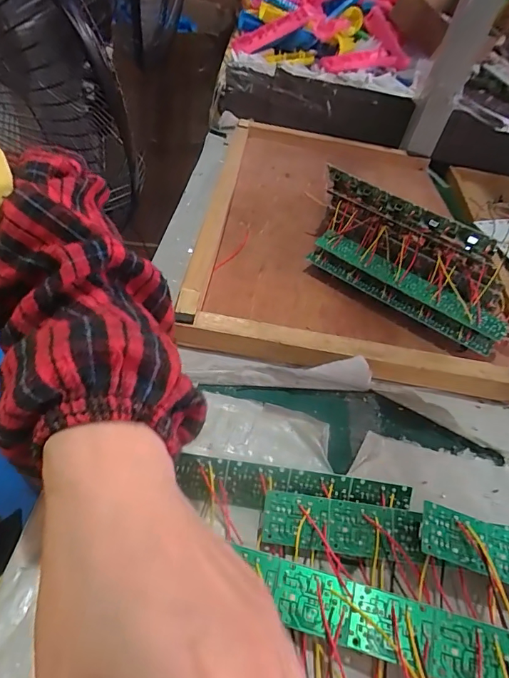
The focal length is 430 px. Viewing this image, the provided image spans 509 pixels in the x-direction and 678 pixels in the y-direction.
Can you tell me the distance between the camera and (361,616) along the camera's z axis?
0.194 metres

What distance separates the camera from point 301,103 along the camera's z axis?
68.3 centimetres

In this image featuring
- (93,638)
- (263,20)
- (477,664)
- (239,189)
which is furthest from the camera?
(263,20)

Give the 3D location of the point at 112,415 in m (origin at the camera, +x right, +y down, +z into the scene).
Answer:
(-0.052, 0.028, 0.157)

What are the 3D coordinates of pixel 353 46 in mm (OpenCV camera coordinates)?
(219, -647, 974)

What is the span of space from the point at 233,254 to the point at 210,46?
879 mm

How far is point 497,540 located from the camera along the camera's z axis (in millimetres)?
224

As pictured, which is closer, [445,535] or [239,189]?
[445,535]

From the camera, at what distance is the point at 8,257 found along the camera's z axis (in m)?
0.209

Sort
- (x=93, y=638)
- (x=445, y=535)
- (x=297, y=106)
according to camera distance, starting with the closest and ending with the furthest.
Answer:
(x=93, y=638)
(x=445, y=535)
(x=297, y=106)

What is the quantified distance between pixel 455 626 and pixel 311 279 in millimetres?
288

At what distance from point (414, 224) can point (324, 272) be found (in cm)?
9.4

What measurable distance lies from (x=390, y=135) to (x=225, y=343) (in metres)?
0.563

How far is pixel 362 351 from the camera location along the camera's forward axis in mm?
320

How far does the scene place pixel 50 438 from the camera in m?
0.151

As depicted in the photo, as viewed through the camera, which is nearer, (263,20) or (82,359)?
(82,359)

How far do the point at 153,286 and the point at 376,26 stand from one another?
1.090 metres

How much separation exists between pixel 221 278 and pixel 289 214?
0.163 metres

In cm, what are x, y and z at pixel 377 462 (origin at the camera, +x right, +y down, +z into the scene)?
(7.7, 7.7, 27.4)

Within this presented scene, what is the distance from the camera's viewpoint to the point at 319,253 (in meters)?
0.414

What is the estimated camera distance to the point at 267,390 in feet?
1.030

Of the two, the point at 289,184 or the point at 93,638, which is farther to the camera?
the point at 289,184

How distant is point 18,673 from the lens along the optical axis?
0.176 metres
